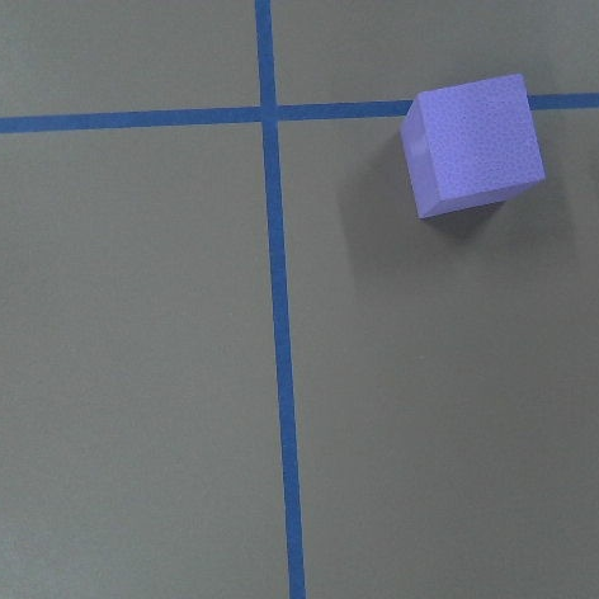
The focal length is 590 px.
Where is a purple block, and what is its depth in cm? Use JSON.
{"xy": [467, 133], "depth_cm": 32.6}
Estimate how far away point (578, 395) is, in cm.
38.6
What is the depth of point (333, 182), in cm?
38.0
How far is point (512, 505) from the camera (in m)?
0.382
